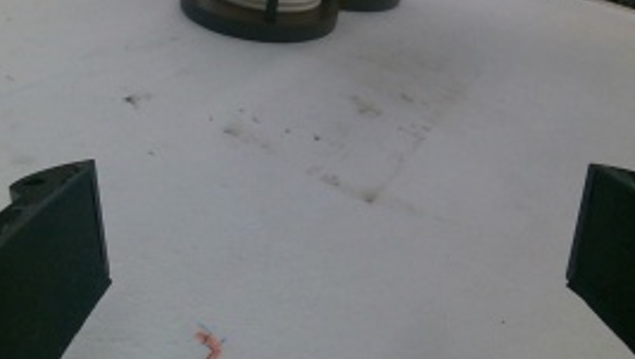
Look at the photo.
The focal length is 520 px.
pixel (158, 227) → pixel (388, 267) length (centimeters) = 8
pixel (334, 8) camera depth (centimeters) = 36
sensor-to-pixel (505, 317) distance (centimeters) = 17
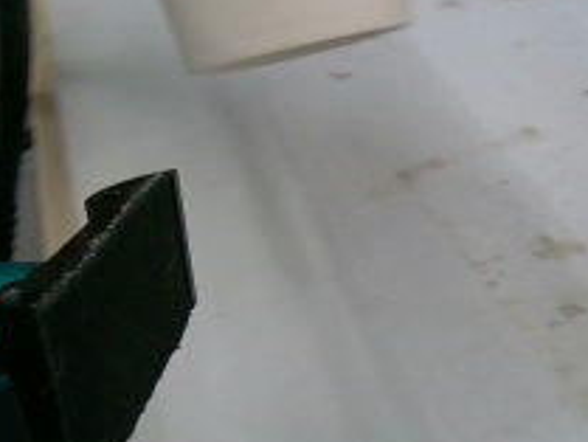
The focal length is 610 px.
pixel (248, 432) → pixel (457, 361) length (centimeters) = 7
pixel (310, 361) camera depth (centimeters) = 21
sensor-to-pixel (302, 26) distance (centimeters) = 13
